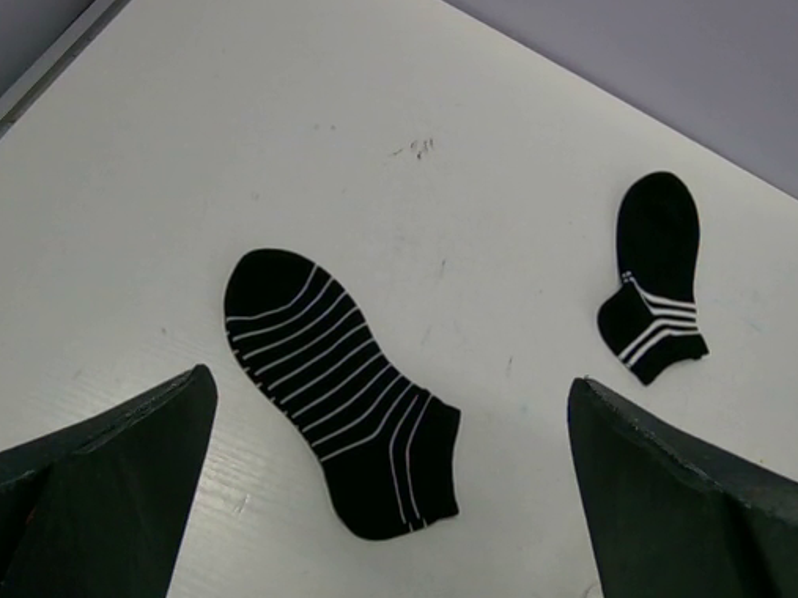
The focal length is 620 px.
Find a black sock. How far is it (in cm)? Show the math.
Position in the image: (380, 436)
Edge pixels: (259, 250), (436, 520)
Size in pixels = sqrt((436 - 259)^2 + (520 - 250)^2) = 323 px
Actual size: about 20.6 cm
Depth = focal length * actual size / size in pixels = 620 * 20.6 / 323 = 39.5 cm
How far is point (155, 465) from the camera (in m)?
0.115
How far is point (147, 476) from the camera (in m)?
0.112
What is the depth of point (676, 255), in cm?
52.4
